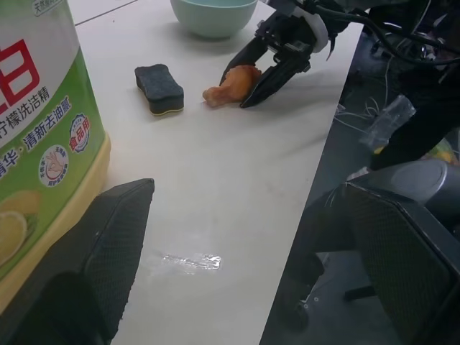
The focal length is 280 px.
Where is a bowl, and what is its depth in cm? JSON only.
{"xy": [228, 17], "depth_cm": 36.1}
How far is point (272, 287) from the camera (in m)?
0.20
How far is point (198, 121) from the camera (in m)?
0.30
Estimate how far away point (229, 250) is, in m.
0.21
